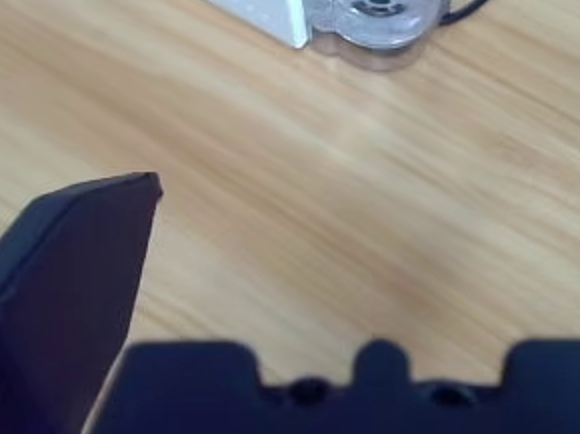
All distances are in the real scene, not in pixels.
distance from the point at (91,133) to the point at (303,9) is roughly 14.6 cm
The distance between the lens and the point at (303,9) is 34.5 cm.
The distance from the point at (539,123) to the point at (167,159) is 22.5 cm.
